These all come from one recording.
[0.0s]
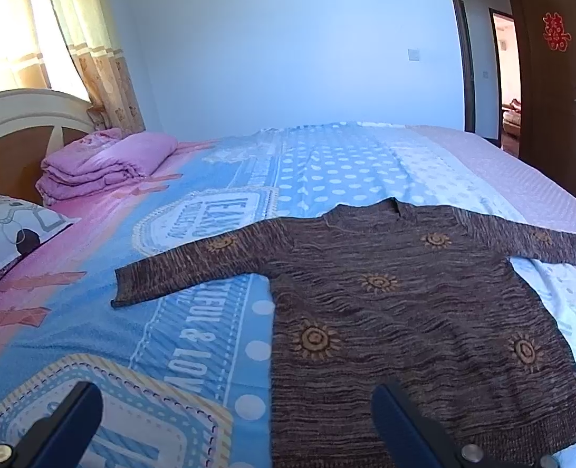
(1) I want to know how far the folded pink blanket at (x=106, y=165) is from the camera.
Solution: 103.5 centimetres
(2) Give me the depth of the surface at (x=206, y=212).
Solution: 71.0 centimetres
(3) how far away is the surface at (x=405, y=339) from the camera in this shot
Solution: 33.4 centimetres
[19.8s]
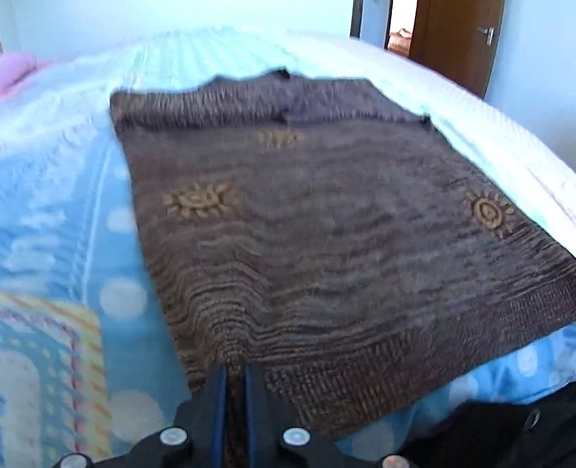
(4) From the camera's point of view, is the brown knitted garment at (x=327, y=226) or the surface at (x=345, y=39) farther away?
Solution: the surface at (x=345, y=39)
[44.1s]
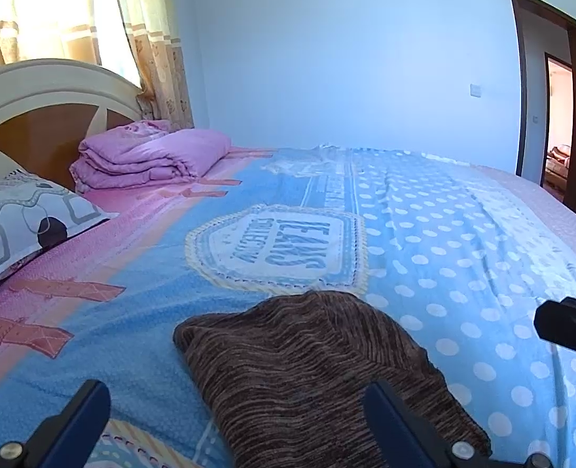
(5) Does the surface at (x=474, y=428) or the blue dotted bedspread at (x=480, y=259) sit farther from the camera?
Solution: the blue dotted bedspread at (x=480, y=259)
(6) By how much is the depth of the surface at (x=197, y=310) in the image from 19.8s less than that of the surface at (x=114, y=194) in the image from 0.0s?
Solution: 77.0 centimetres
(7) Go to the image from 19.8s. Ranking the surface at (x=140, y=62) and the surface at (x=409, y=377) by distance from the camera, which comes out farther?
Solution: the surface at (x=140, y=62)
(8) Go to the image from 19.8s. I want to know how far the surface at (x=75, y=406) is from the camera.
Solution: 12.6 centimetres
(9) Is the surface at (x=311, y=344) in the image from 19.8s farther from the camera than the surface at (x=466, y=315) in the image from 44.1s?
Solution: no
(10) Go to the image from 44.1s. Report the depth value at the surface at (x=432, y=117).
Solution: 212.0 centimetres
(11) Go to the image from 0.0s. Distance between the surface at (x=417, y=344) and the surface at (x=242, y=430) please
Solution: 20.8 centimetres
